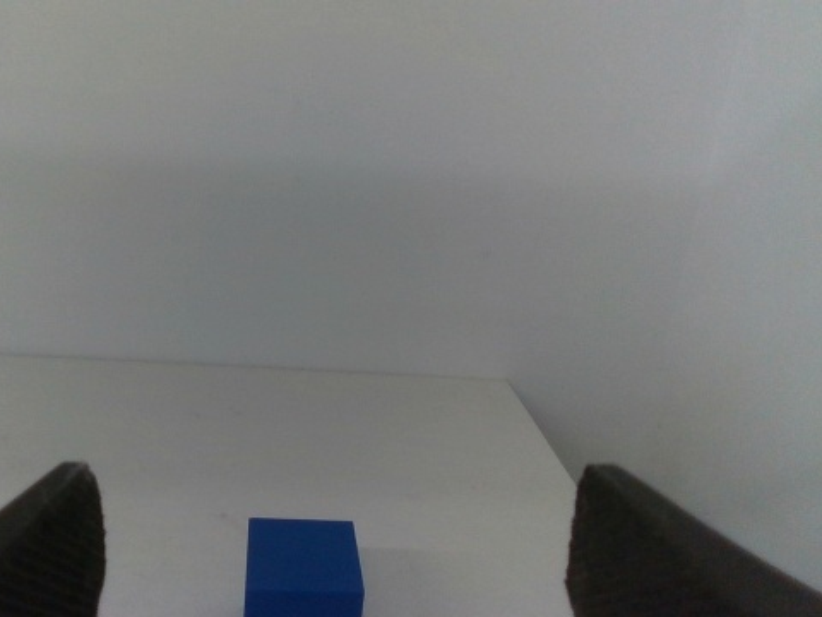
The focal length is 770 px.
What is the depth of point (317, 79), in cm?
60.2
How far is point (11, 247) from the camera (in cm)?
63.7
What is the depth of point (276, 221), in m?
0.64
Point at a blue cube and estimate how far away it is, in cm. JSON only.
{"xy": [302, 566], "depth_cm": 33.9}
